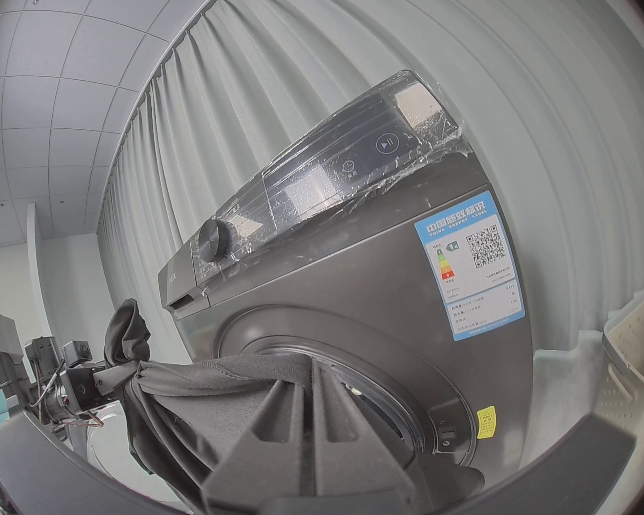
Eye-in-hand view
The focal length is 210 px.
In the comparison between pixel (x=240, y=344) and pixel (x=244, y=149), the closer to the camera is pixel (x=240, y=344).
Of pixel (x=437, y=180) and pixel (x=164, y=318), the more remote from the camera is pixel (x=164, y=318).
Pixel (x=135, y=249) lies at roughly 149.6 centimetres from the camera.
